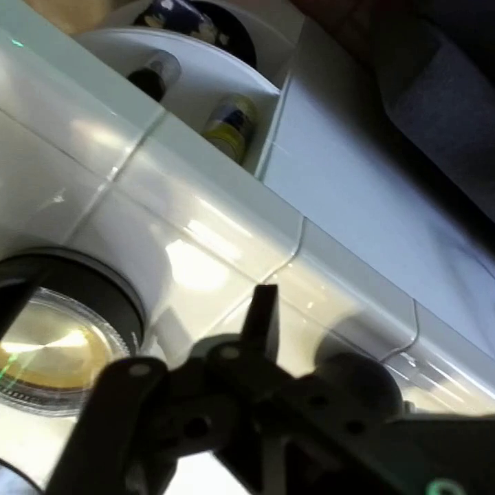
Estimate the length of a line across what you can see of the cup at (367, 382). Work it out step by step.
Actual size ~ 8.8 cm
Edges: (327, 355), (403, 406)
Size in pixels = sqrt((403 - 327)**2 + (406 - 355)**2) = 92 px
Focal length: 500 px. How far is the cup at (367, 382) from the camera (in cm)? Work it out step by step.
Distance from the camera = focal length * actual size / size in pixels = 500 * 8.8 / 92 = 47.8 cm
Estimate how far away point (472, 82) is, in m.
0.669
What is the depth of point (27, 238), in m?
0.439
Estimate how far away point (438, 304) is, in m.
0.595
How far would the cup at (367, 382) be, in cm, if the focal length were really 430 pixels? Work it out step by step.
Distance from the camera = focal length * actual size / size in pixels = 430 * 8.8 / 92 = 41.1 cm
